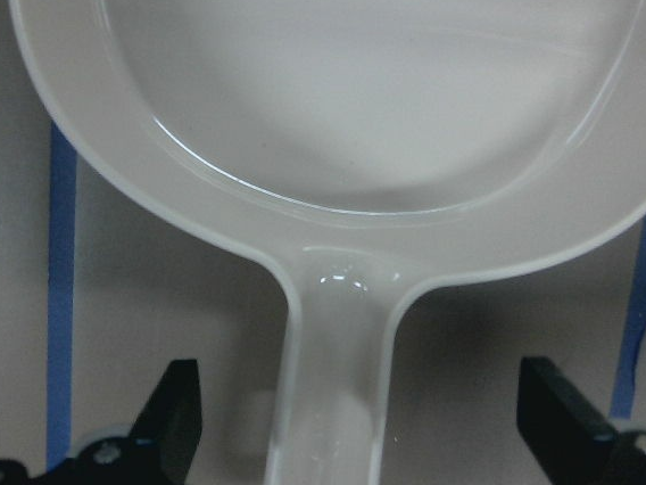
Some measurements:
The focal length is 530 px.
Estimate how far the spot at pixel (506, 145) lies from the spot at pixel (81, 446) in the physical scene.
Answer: Approximately 20.7 cm.
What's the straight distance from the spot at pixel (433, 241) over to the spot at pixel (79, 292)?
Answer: The distance is about 13.8 cm.
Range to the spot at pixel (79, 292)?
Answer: Looks like 20.9 cm.
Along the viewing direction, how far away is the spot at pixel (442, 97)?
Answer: 20.3 cm, roughly.
